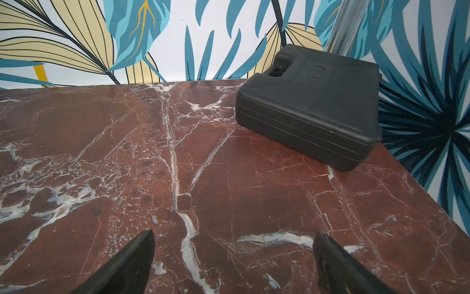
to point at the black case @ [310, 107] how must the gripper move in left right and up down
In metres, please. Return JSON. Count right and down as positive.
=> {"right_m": 0.106, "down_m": -0.030}
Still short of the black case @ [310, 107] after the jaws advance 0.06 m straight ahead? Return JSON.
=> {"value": true}
